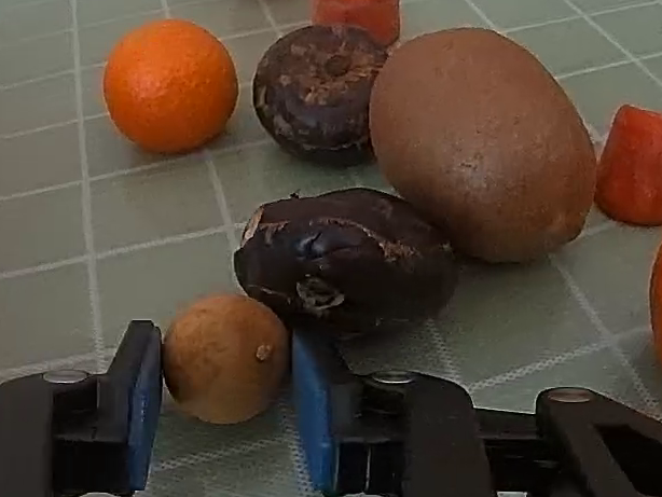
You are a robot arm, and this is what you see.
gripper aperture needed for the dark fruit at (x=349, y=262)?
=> approx. 2.9 cm
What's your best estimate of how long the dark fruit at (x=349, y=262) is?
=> approx. 4.4 cm
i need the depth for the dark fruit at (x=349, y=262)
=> approx. 15.2 cm
